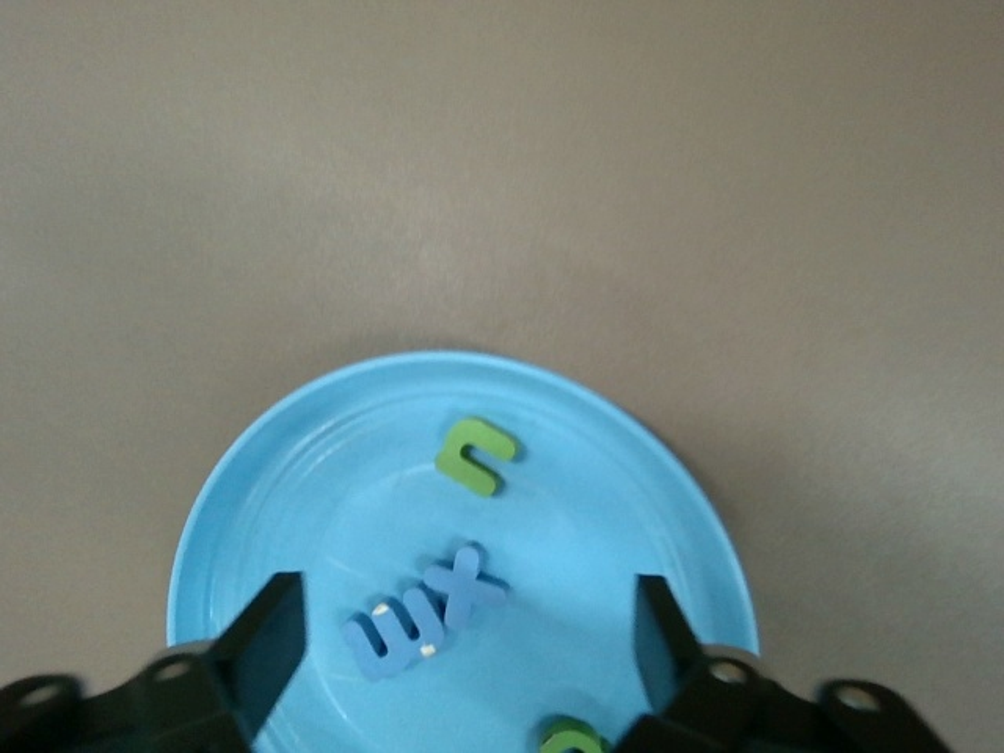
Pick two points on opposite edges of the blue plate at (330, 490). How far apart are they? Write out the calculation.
Real size ≈ 18.4 cm
Edge pixels: (178, 552), (733, 552)
Size in the image = 733 - 178 = 555 px
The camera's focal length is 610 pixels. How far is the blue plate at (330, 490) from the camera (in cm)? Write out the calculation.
Depth = focal length × real size / size in the image = 610 × 18.4 / 555 = 20.2 cm
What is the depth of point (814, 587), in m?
0.206
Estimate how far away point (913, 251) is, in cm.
20.0
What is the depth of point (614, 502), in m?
0.206
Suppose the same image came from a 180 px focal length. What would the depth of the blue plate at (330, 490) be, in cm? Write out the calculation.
Depth = focal length × real size / size in the image = 180 × 18.4 / 555 = 6.0 cm
